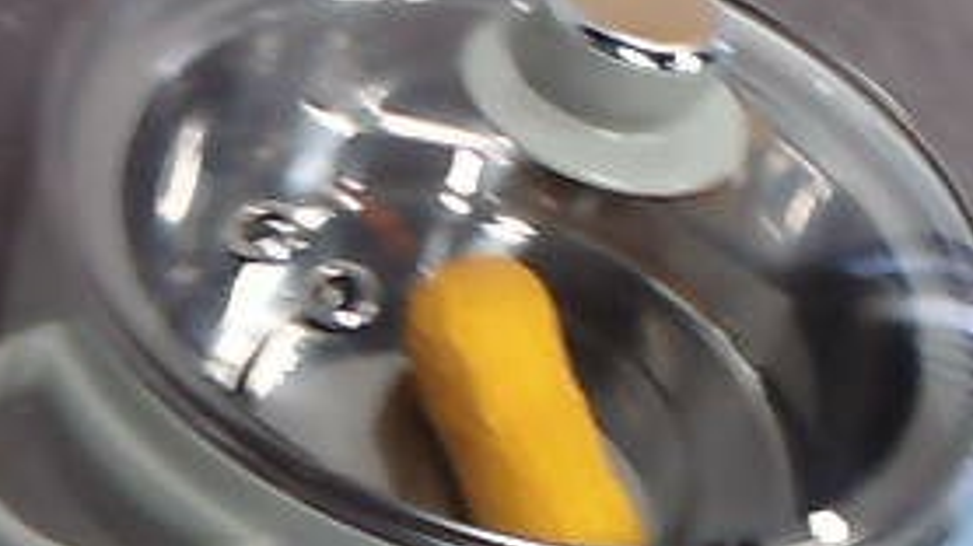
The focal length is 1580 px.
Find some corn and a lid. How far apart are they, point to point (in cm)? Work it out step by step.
Corn: at (505, 404), depth ≈ 41.1 cm
Lid: at (327, 99), depth ≈ 43.8 cm
Difference in the image plane ≈ 9.7 cm
Depth difference = 43.8 − 41.1 = 2.7 cm
Distance = √(difference in the image plane² + depth difference²) = √(9.7² + 2.7²) = 10.1 cm
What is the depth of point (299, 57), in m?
0.428
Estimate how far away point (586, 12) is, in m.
0.349
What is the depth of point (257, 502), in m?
0.301
